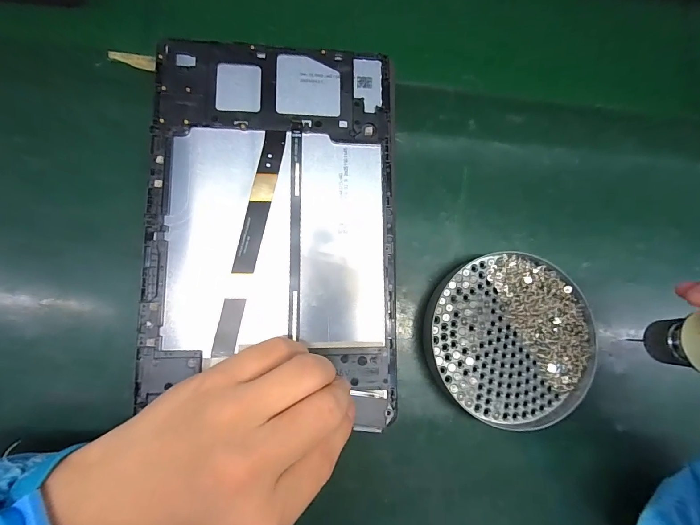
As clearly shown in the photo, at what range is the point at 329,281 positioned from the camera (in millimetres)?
222

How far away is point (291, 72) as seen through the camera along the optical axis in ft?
0.776

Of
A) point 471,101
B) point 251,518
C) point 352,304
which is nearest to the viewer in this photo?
point 251,518

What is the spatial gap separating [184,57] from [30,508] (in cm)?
24.2

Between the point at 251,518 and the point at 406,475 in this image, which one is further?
the point at 406,475

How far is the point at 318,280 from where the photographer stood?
221mm

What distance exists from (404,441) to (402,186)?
17.7cm

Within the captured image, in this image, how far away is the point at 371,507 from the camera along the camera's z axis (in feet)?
0.773

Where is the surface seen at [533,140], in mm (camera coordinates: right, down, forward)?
(143, -95, 281)

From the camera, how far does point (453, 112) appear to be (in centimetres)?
27.5

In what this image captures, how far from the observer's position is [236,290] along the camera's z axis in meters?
0.216

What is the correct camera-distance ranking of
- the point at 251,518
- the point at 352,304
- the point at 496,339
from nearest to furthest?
the point at 251,518 → the point at 352,304 → the point at 496,339

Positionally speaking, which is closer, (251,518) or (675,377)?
(251,518)

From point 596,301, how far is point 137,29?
1.306 feet

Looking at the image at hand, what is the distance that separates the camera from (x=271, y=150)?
228mm

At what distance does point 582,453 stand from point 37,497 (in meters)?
0.312

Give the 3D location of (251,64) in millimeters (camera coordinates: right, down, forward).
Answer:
(-64, -129, 234)

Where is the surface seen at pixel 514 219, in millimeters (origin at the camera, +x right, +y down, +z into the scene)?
(124, -32, 270)

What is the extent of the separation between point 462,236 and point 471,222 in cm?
1.4

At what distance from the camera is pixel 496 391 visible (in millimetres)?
240

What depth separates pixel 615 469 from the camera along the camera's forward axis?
252 mm

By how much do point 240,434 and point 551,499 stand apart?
236 millimetres

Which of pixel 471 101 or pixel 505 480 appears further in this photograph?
pixel 471 101
